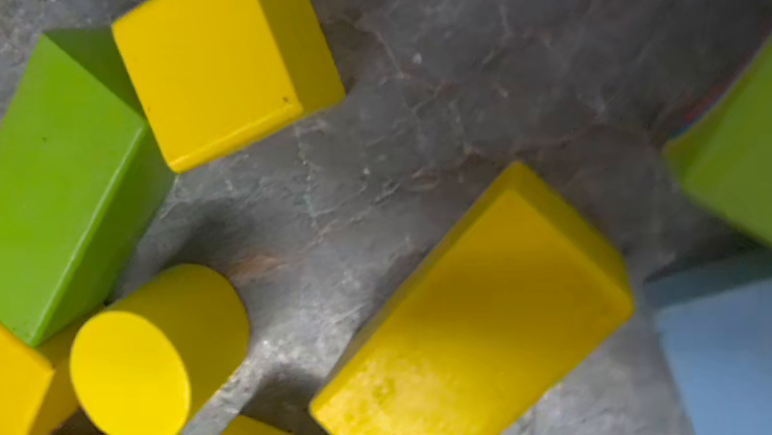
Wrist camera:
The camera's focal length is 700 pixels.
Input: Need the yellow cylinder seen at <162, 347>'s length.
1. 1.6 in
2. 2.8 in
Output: 1
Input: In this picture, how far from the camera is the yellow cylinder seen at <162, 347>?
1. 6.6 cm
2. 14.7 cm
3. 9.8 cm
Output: 2
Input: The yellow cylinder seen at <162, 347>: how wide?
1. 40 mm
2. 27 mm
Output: 2
